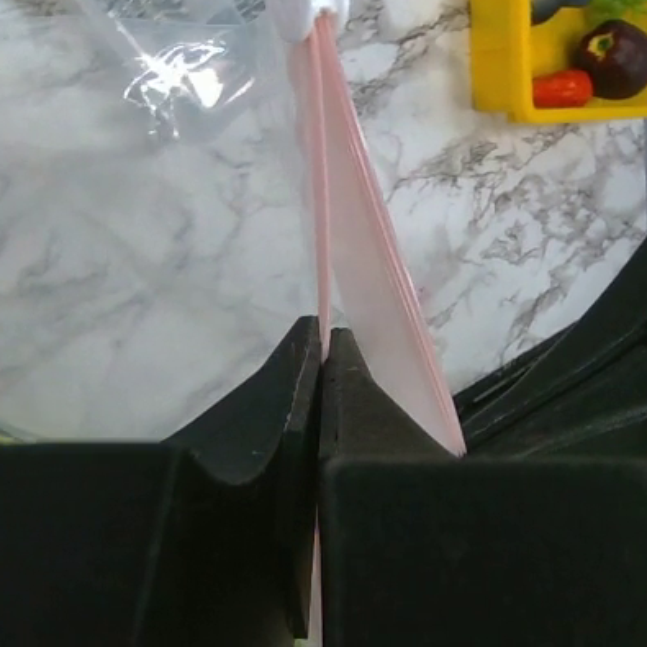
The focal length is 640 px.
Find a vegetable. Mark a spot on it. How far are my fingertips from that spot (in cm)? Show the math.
Where the fingertips would meet: pixel (320, 342), depth: about 14.9 cm
Vegetable: pixel (618, 53), depth: about 59.0 cm
Forward = object depth - fingertip depth = 59.0 - 14.9 = 44.1 cm
Right of the fingertips: about 25.6 cm
Down from the fingertips: about -21.2 cm
Total distance = sqrt(forward^2 + right^2 + down^2) = sqrt(44.1^2 + 25.6^2 + (-21.2)^2) = 55.2 cm
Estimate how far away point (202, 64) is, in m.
0.378
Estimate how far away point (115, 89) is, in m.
0.351
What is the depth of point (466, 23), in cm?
53.7
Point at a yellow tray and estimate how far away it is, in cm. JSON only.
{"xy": [513, 49], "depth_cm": 49.6}
